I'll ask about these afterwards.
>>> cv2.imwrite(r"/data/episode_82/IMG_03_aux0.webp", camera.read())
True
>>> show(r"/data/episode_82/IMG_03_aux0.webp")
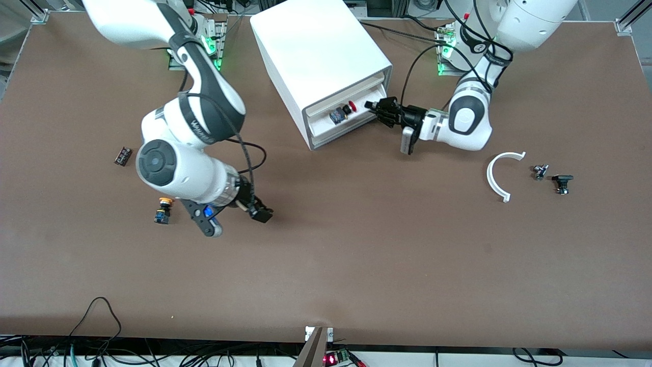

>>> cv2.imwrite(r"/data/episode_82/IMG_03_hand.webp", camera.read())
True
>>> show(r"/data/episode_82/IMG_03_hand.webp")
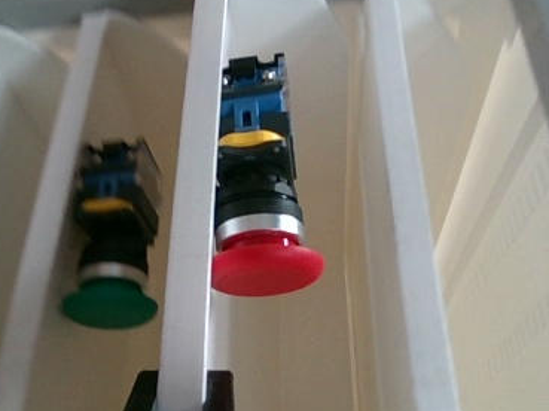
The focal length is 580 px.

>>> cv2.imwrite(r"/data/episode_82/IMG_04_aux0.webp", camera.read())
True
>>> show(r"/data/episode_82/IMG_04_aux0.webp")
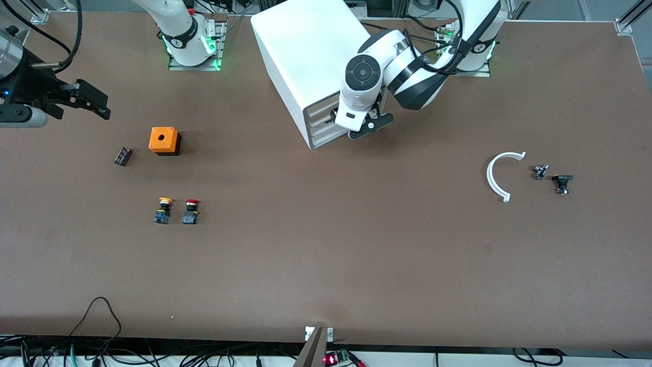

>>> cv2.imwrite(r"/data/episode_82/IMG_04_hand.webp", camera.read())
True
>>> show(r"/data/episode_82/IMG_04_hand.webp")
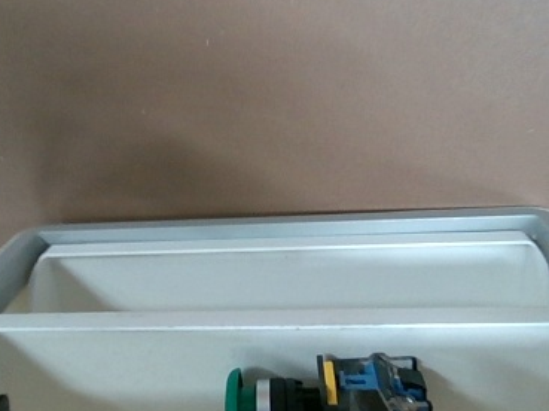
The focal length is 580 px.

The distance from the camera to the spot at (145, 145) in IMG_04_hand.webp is 30 centimetres.
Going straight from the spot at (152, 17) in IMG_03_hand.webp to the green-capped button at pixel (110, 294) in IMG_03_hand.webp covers 14 centimetres.
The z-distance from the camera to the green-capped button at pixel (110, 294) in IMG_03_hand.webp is 22 centimetres.
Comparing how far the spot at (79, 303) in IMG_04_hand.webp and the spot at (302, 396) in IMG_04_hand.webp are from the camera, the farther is the spot at (79, 303) in IMG_04_hand.webp.
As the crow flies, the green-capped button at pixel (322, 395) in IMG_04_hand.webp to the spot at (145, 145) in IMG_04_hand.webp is 16 centimetres.
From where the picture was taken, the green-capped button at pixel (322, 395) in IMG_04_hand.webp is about 22 centimetres away.
